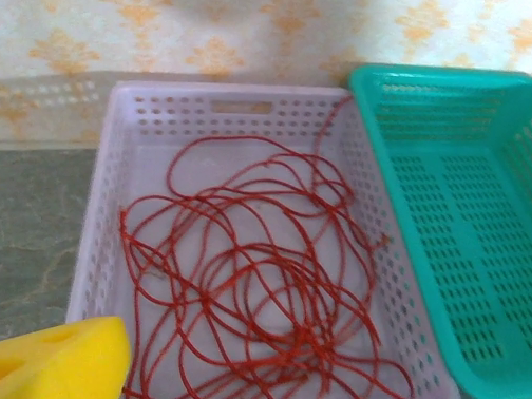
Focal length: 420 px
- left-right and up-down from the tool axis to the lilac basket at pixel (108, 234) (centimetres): left by 18.2; down by 11.5
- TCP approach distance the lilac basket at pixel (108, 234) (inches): 8.5
